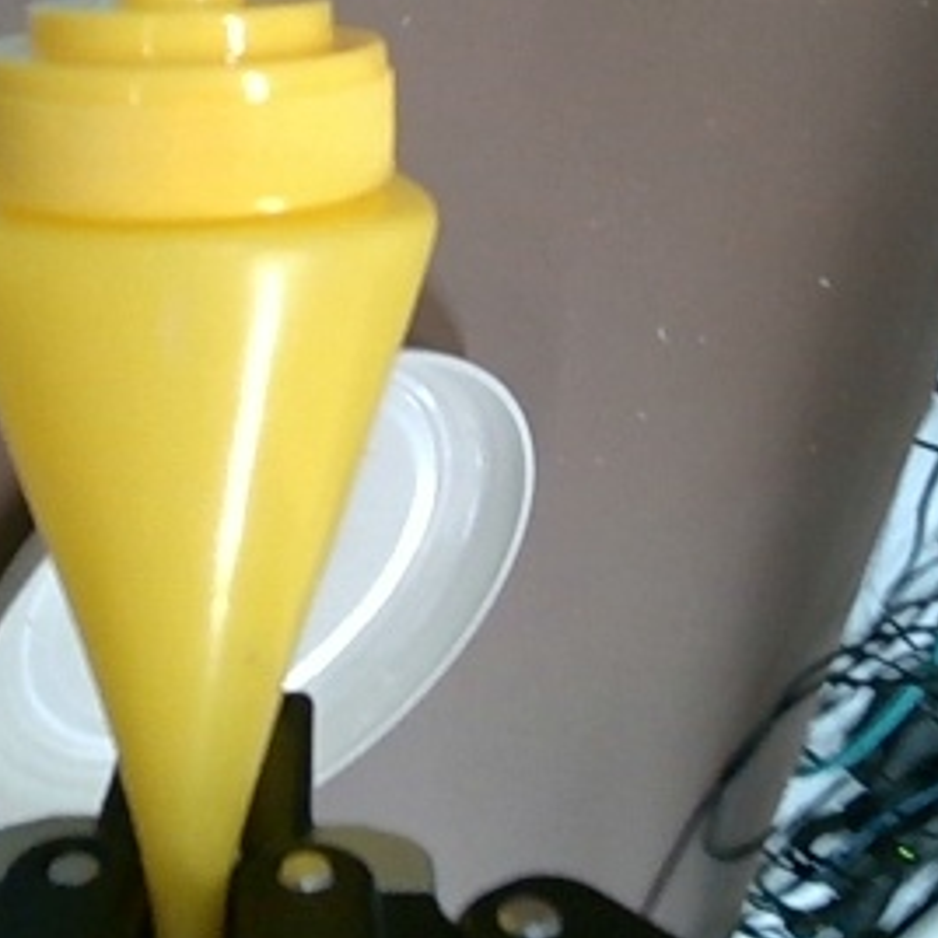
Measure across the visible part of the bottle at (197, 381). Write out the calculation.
Real size: about 3.7 cm
Edges: (4, 431), (404, 328)
Apparent size = sqrt((404 - 4)^2 + (431 - 328)^2) = 413 px
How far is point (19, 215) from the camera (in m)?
0.116
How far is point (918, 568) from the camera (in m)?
0.797
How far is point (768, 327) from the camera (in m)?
0.536
